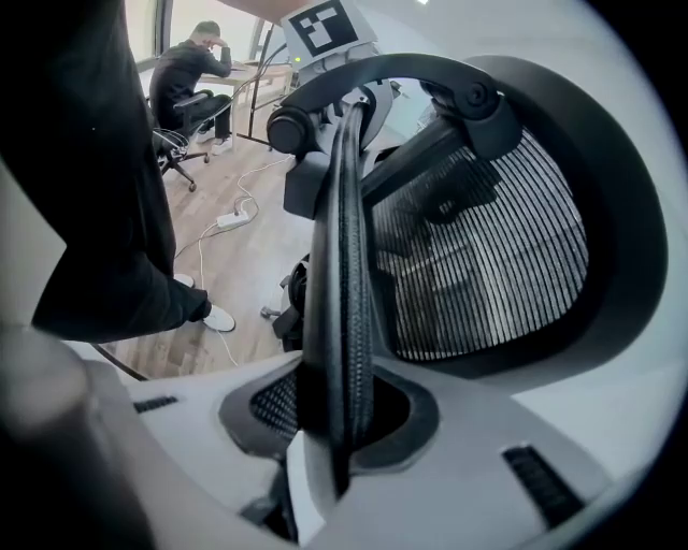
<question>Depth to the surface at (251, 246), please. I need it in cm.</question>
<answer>102.2 centimeters</answer>
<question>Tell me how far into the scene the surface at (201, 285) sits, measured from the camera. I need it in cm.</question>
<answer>80.0 centimeters</answer>
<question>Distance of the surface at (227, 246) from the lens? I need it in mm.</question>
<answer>949 millimeters</answer>
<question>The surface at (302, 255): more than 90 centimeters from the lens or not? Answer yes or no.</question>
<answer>Yes</answer>
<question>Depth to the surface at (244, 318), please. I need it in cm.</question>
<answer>85.4 centimeters</answer>
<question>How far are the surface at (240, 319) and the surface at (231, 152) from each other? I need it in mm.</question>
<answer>1607 millimeters</answer>
